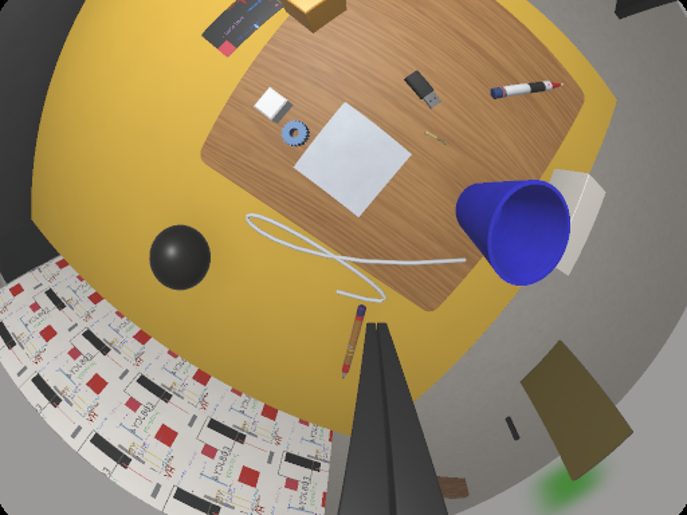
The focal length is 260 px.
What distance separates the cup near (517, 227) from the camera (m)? Roughly 0.204 m.
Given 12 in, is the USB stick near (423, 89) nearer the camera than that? Yep
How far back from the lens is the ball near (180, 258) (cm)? I'd estimate 20.6 cm.
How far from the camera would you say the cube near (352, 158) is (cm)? I'd estimate 17.1 cm.
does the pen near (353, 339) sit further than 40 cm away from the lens Nope
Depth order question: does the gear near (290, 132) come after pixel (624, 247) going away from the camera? Nope
